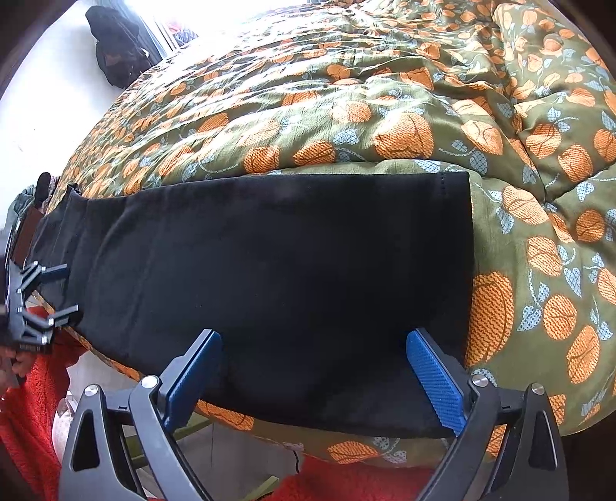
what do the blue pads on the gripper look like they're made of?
They look like textured rubber or soft plastic.
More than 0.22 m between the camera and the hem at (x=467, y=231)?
No
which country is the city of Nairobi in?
Nairobi is in Kenya.
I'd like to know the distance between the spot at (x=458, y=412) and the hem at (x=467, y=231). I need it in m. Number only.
0.087
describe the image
A wrist or handheld gripper camera looks at a piece of black fabric laid on a green quilt with an orange print, with another gripper at the left edge.
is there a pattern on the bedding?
Yes, it's patterned.
